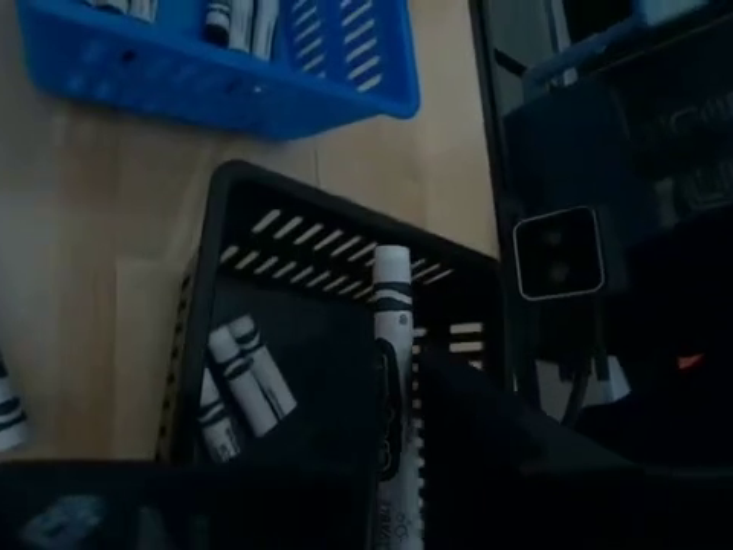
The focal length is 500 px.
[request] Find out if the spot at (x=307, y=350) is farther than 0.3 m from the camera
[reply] no
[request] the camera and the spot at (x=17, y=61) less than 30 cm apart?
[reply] yes
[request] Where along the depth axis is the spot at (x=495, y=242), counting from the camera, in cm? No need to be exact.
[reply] roughly 27 cm
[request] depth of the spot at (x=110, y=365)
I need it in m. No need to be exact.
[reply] roughly 0.14 m
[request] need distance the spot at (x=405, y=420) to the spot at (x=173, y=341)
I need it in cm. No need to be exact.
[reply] roughly 9 cm
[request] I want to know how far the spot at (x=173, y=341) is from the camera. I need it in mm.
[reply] roughly 152 mm
